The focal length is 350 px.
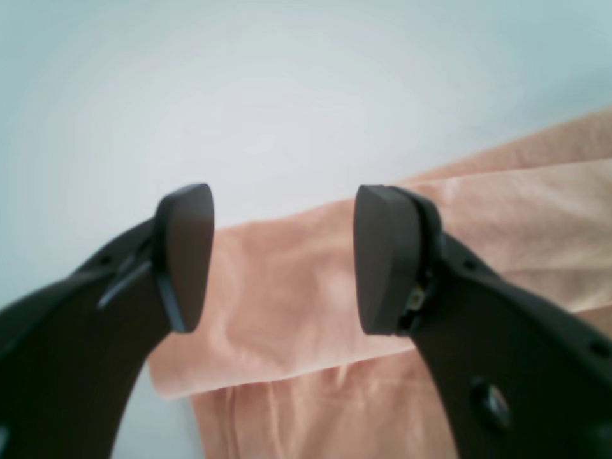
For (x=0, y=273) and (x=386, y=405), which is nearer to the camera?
(x=386, y=405)

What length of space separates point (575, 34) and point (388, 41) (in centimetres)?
8.0

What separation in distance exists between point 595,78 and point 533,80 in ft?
0.076

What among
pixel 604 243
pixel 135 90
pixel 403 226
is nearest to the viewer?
pixel 403 226

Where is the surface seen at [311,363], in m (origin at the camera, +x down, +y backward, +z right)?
(0.061, -0.158, 0.002)

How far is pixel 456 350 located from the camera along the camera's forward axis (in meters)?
0.077

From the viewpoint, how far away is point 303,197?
17.3 centimetres

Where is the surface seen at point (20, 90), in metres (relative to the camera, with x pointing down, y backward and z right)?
(-0.101, -0.240, -0.207)

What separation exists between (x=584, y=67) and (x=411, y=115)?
0.239ft

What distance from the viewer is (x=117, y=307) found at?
0.071m

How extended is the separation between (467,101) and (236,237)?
0.127 metres

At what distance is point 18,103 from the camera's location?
23.8 centimetres

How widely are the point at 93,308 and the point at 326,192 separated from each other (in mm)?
122

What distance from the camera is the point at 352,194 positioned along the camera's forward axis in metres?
0.167

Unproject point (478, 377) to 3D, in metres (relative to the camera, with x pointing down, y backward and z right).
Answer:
(0.030, -0.071, 0.035)

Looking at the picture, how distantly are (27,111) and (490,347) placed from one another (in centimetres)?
30.6

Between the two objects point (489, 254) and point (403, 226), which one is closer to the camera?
point (403, 226)

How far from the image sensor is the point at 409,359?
15.1 cm

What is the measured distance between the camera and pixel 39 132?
0.228 metres

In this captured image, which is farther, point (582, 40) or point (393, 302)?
point (582, 40)

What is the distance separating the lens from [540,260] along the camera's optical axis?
0.146 metres

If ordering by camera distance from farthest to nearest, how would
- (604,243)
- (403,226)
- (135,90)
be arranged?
1. (135,90)
2. (604,243)
3. (403,226)

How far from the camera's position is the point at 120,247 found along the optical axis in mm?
80
